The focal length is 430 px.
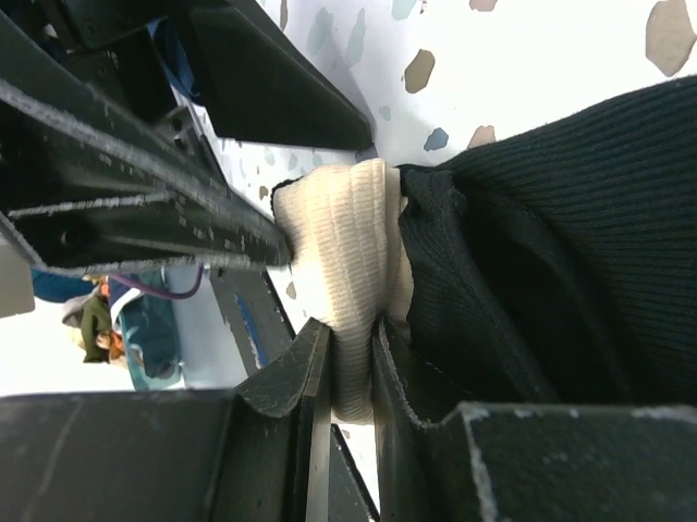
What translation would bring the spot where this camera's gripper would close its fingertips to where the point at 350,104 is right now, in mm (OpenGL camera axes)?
(-1, 78, -9)

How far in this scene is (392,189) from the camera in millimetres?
126

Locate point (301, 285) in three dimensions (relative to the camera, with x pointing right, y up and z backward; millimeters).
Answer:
(-17, -5, -130)

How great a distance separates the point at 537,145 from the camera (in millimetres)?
100

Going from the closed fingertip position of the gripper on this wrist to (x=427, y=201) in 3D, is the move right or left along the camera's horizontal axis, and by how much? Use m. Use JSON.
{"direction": "right", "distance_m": 0.021}

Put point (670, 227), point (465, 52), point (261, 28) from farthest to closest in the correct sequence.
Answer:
point (261, 28) > point (465, 52) > point (670, 227)

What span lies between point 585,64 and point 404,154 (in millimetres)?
69

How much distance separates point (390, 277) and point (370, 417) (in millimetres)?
44

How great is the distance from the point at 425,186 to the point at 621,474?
0.323 feet

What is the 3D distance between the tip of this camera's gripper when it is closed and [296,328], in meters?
0.129

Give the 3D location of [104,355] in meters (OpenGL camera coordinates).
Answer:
(-0.478, -0.165, -0.801)

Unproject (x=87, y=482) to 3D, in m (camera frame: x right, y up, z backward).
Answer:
(-0.019, -0.015, -0.030)

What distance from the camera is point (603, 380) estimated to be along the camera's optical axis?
9.1 cm

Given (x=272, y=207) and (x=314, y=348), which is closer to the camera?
(x=314, y=348)

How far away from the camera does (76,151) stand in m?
0.115

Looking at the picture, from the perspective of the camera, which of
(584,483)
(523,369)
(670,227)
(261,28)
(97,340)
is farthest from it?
(97,340)

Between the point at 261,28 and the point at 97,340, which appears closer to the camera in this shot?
the point at 261,28

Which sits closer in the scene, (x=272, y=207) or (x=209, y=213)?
(x=209, y=213)

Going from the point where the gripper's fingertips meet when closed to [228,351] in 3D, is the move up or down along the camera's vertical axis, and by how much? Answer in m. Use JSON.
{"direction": "down", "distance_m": 0.068}

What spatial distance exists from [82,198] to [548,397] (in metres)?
0.134

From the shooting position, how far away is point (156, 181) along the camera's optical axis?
4.45 inches

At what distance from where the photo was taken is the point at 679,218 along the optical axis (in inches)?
2.98

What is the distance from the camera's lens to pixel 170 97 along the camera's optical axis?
18.1cm

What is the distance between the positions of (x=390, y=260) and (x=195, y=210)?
0.188 ft

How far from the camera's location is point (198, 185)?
0.366 ft

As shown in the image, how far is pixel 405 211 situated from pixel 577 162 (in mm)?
49

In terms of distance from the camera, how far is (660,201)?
0.078 metres
